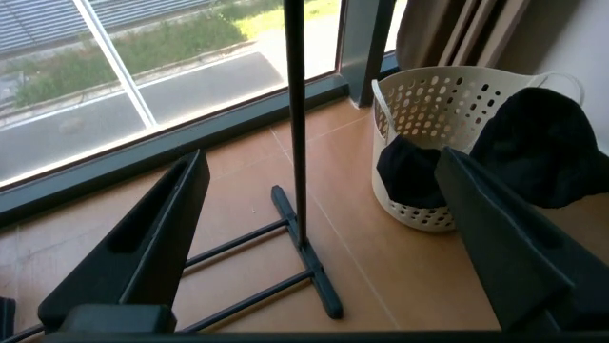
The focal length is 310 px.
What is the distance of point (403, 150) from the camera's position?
0.620 metres
